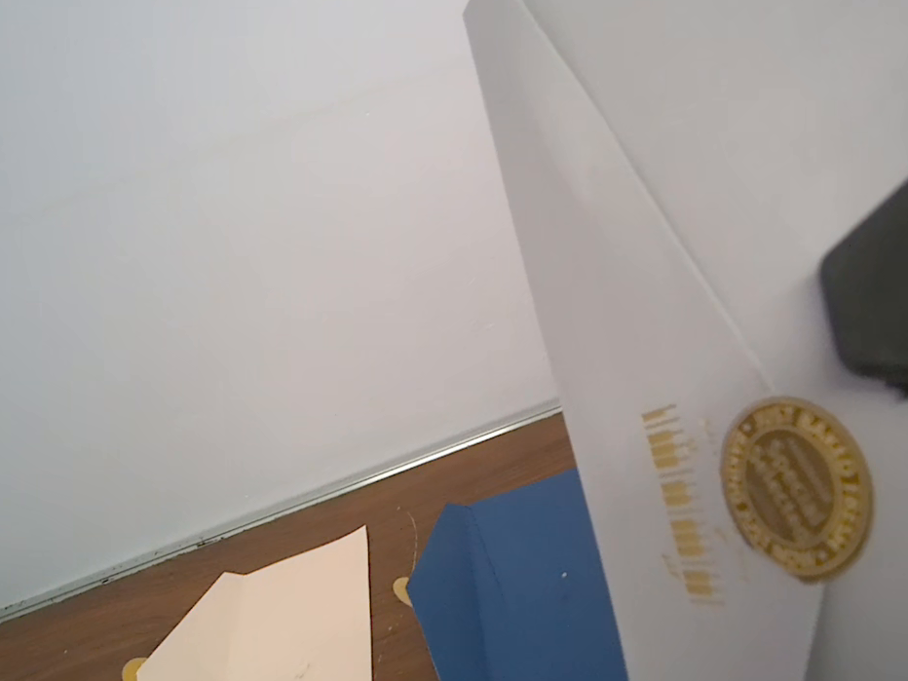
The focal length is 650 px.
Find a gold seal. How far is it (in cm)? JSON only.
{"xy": [795, 489], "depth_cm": 8.4}
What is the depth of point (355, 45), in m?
0.47
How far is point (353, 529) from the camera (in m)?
0.56
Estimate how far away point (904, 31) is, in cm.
7.9
